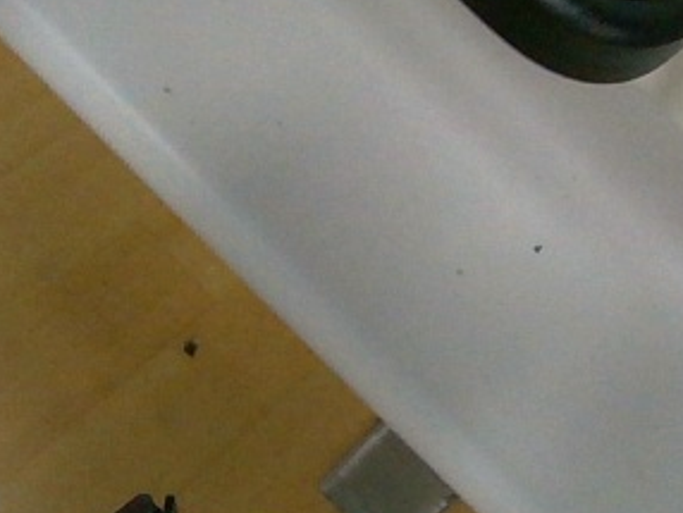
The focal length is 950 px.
What depth does the camera see the point at (x=8, y=299) at in centimeters? A rough figure will do.
=> 104 centimetres.
What depth does the camera see the point at (x=583, y=208) at in centimeters? A rough figure will do.
=> 30 centimetres.
What depth does the camera see the point at (x=304, y=464) at in centimeters? A rough figure will do.
=> 102 centimetres.
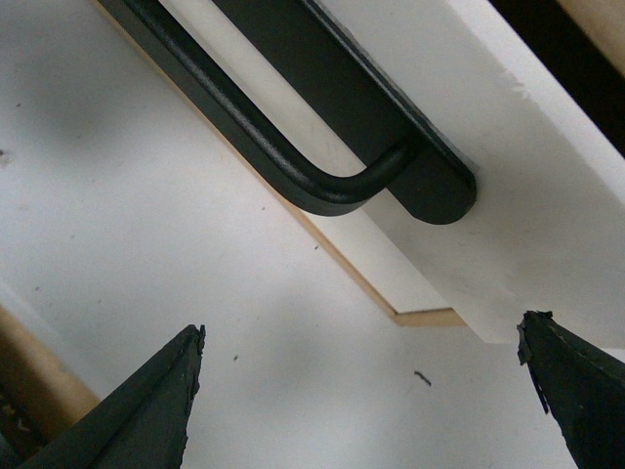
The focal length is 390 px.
What depth does the camera see the point at (x=429, y=148) at in centimeters? A rough figure will do.
=> 10 centimetres.
What depth does the camera see the point at (x=217, y=262) at in centimeters? A rough figure will do.
=> 25 centimetres.
What depth does the camera see the point at (x=304, y=258) at in centimeters? A rough figure will do.
=> 27 centimetres.
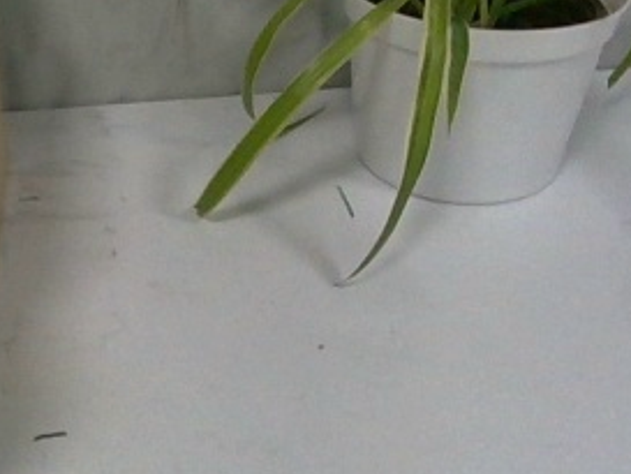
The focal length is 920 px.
What depth does the camera see the point at (x=174, y=202) at in centimeters? A rough figure will do.
=> 61 centimetres.
What depth does the camera see the point at (x=516, y=352) at in centimeters? A rough figure will do.
=> 52 centimetres.
What depth does the camera see the point at (x=590, y=285) at in centimeters? A rough figure will do.
=> 57 centimetres.
